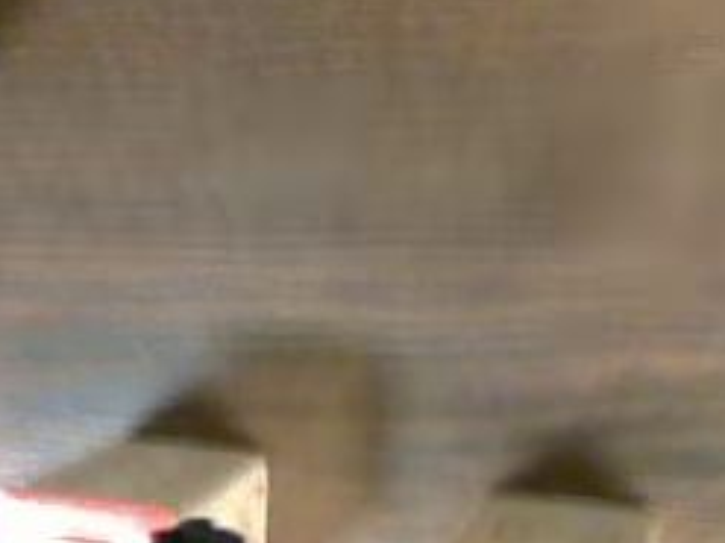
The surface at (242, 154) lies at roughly 17.3 centimeters from the camera.
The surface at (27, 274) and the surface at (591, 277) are 10.5 centimeters apart.
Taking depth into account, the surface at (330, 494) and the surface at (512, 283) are 5.0 centimeters apart.
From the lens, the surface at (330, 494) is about 17.3 centimeters away.
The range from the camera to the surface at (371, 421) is 16.9 centimeters.
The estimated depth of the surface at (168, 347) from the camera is 18.2 centimeters.
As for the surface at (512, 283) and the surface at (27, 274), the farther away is the surface at (27, 274).
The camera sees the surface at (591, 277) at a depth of 15.2 centimeters.
